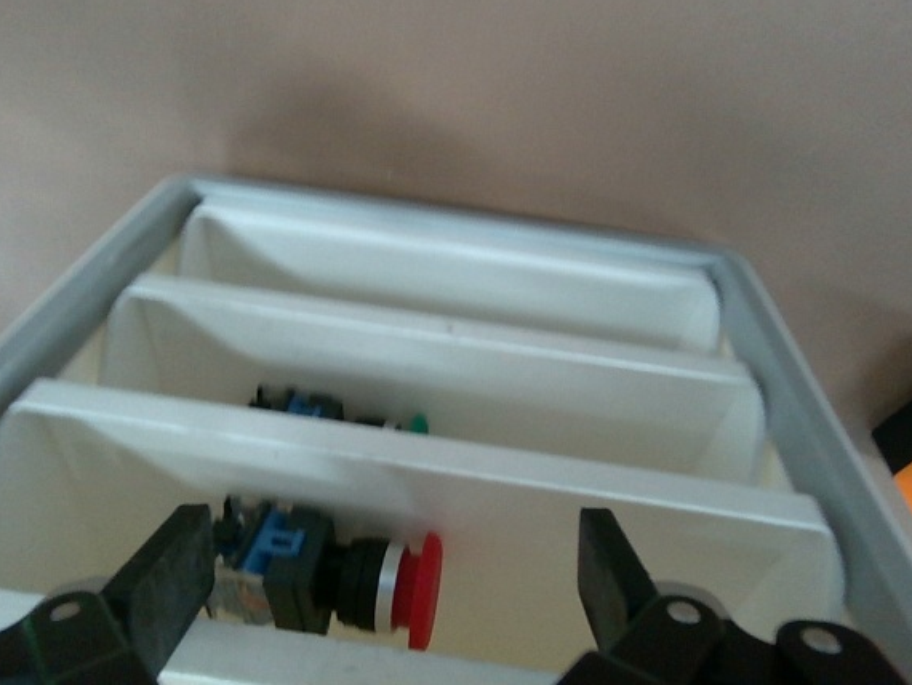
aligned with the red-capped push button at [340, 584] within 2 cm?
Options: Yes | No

No

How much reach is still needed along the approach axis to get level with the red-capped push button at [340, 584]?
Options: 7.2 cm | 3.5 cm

3.5 cm

